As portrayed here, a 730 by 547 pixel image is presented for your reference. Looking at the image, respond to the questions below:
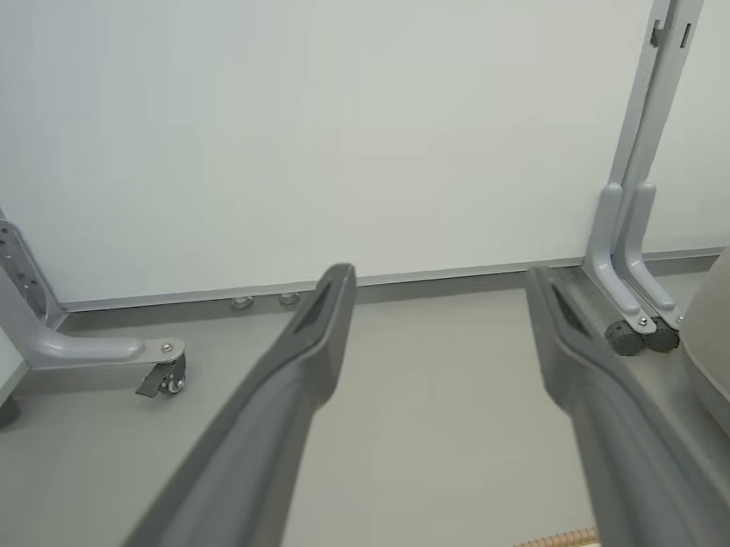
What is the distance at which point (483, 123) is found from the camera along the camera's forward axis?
63.0 centimetres

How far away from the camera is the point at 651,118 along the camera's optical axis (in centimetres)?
63.6

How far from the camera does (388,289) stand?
87.4cm

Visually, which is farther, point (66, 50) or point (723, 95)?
point (723, 95)

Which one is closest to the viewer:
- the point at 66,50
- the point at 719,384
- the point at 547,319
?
the point at 547,319

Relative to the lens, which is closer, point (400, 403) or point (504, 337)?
point (400, 403)

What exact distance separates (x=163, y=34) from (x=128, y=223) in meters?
0.283

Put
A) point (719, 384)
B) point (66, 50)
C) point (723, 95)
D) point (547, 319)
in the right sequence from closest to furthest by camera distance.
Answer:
1. point (547, 319)
2. point (719, 384)
3. point (66, 50)
4. point (723, 95)

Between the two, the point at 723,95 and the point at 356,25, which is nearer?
the point at 356,25

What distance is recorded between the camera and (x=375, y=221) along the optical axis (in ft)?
2.354

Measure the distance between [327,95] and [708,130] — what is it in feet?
2.104

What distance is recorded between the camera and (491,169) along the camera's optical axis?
67.5 centimetres

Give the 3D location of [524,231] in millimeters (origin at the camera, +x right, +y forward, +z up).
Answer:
(290, 749, 76)

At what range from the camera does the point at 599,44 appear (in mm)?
570

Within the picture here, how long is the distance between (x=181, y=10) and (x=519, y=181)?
53.0cm

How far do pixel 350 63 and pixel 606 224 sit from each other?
52.7 centimetres

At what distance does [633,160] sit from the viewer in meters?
0.679

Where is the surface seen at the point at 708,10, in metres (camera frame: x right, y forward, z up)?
(0.504, 0.542, 0.392)

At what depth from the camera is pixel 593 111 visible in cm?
62.8

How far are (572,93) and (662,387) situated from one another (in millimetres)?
485

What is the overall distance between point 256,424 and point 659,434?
2.49 inches

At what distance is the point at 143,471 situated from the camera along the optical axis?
0.609m

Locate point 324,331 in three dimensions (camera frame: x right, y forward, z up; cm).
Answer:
(-0.8, 8.9, -1.2)
